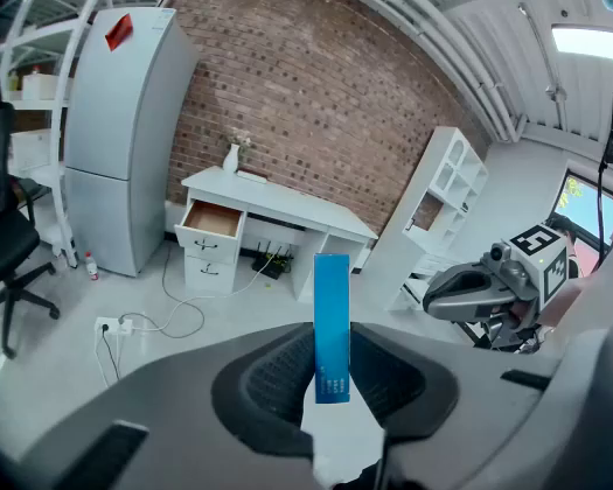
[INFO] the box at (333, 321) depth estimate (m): 0.10
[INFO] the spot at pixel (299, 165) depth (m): 1.50
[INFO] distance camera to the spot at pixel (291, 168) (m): 1.50
